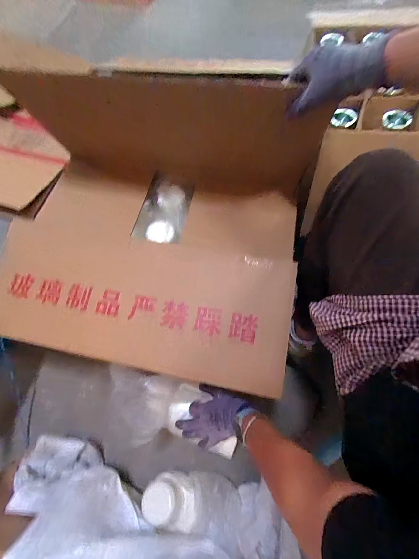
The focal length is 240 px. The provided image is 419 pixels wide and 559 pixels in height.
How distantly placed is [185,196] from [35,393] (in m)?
0.674

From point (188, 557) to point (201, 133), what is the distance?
872mm

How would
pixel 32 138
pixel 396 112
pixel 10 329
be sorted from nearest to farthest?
pixel 10 329 < pixel 396 112 < pixel 32 138

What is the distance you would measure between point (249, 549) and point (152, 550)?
22.1cm

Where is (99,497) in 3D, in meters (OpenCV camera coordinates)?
(-0.236, 0.468, 0.478)

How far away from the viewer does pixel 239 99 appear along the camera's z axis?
1.491 feet

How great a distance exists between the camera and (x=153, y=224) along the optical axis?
0.637m

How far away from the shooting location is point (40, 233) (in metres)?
0.547

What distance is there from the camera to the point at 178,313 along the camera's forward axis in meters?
0.486

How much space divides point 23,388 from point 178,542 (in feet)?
1.777

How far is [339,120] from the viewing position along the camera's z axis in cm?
54.6

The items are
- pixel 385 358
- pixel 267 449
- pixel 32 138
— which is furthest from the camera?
pixel 32 138

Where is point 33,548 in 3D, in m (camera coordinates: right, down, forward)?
(-0.301, 0.461, 0.372)

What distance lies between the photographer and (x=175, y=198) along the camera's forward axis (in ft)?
2.128

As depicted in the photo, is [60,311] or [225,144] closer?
[60,311]

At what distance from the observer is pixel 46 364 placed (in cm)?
67.8

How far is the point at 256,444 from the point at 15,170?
3.984 feet

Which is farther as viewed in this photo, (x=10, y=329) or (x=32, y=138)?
(x=32, y=138)

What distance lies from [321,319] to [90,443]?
0.623m

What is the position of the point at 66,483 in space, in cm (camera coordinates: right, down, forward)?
(-30.8, 43.9, 47.8)

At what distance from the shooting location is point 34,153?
3.342 feet

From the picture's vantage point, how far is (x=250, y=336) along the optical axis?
0.462 meters
